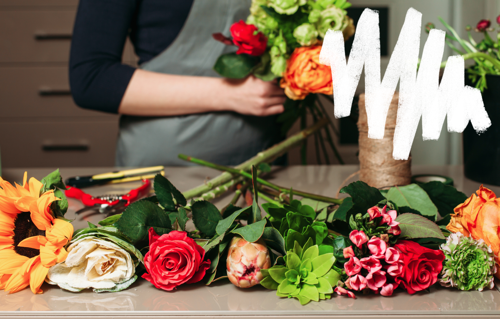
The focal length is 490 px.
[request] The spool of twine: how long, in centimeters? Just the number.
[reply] 13.4
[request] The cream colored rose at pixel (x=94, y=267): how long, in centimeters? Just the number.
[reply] 9.0
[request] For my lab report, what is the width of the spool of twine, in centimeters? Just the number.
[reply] 7.2
